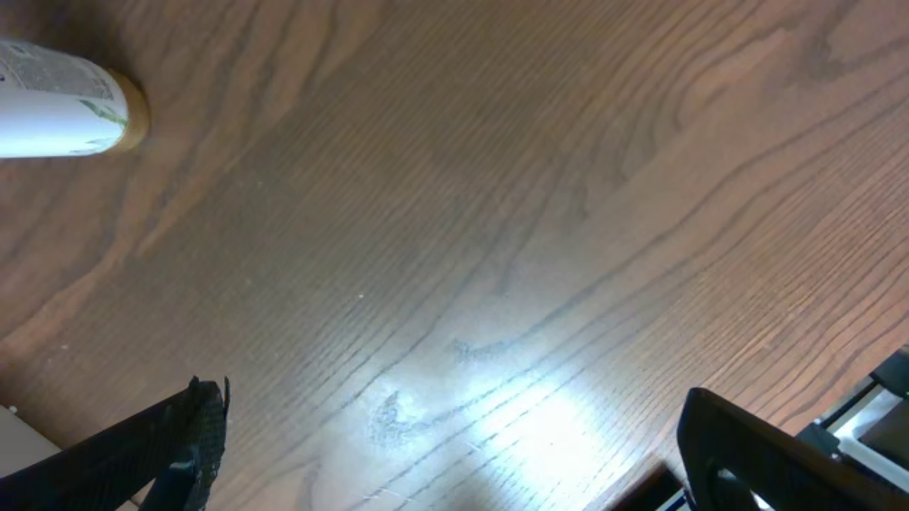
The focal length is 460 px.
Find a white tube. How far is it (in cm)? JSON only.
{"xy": [74, 114], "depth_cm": 20.0}
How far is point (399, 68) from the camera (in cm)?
27.9
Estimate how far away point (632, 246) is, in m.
0.324
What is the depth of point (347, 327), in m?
0.309
